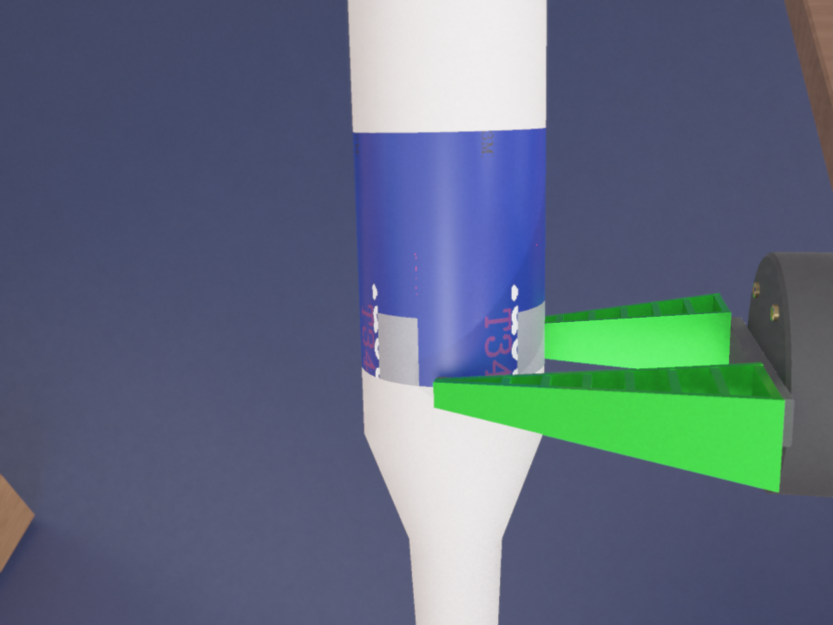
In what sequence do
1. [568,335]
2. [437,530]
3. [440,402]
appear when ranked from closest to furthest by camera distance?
[440,402] → [437,530] → [568,335]

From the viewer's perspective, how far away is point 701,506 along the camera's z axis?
1.054 metres

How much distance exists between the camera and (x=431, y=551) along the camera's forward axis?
0.303 meters

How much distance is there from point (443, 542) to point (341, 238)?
3.471 ft

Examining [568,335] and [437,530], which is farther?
[568,335]

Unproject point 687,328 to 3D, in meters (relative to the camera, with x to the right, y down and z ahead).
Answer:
(0.094, 0.006, 0.317)

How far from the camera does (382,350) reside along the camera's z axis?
0.924ft

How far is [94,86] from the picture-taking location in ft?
5.163

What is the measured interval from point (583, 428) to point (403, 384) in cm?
5.9

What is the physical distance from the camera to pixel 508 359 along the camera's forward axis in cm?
27.7

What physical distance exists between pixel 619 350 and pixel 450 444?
0.081m

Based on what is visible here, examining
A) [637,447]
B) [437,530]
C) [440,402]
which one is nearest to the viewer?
[637,447]

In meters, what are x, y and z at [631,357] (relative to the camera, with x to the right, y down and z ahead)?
(0.076, 0.016, 0.323)

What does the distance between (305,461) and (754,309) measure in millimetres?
864

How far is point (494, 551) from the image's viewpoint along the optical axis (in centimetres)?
30.7

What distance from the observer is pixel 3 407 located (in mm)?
1176

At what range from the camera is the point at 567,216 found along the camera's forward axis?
1342 mm

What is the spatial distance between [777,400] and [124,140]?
1.415 meters

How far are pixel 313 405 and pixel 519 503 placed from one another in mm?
286

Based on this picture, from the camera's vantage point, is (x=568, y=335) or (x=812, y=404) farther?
(x=568, y=335)

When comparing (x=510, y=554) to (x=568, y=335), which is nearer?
(x=568, y=335)

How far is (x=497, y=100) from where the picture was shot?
25.9 cm

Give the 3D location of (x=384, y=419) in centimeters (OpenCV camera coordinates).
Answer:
(-1.0, 3.3, 28.6)
